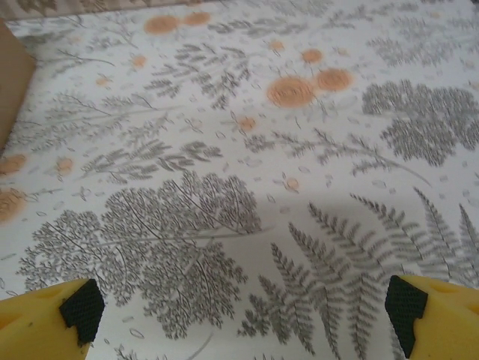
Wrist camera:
what's the in-plane offset to the brown cardboard box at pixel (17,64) from the tool tip's line

20.7cm left / 5.5cm up.

how far is the sheet at pixel (238,163) away from the gripper tips

13.3cm.

